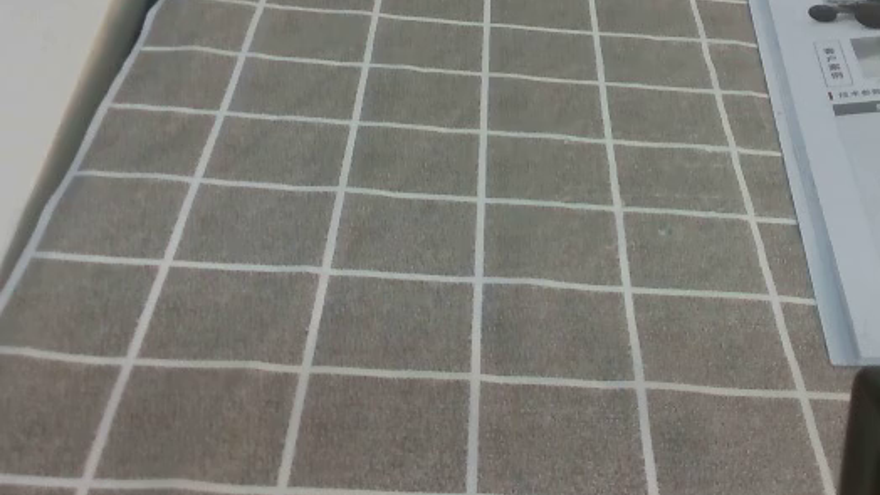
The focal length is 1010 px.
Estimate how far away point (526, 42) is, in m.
0.468
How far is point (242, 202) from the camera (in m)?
0.364
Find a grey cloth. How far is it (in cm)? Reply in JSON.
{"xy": [419, 240], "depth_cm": 35.9}
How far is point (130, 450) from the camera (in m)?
0.282
